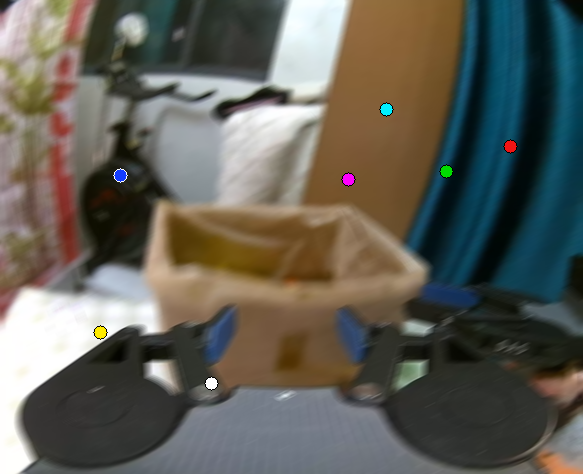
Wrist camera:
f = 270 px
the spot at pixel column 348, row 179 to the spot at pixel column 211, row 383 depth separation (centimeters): 59.6
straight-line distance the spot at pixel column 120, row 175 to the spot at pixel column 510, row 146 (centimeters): 137.0
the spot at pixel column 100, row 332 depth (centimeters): 36.5
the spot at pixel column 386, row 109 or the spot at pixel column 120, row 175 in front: spot at pixel column 386, row 109
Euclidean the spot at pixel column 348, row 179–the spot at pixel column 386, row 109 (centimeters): 20.5
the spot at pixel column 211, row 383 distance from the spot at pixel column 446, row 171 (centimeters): 72.0
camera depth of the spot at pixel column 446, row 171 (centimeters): 59.7
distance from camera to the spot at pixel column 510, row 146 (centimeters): 44.0
